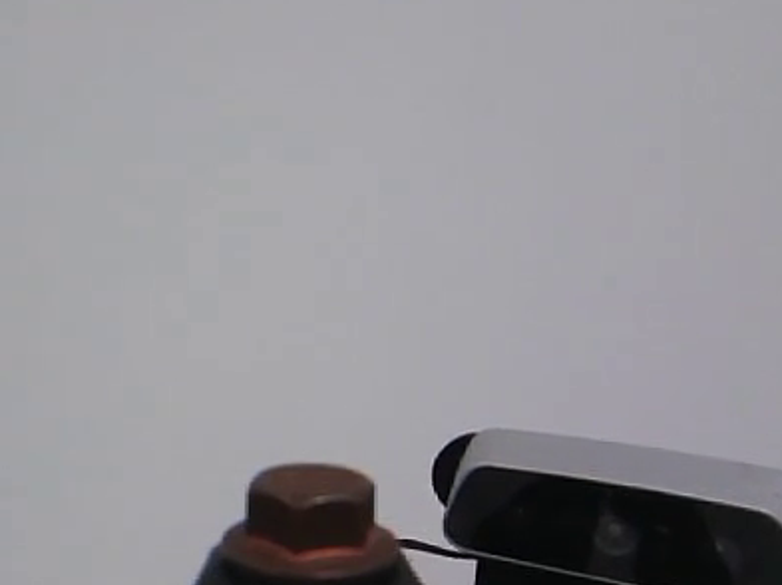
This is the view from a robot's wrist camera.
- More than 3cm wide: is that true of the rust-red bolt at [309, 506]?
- no
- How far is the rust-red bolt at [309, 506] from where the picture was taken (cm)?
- 10.4cm
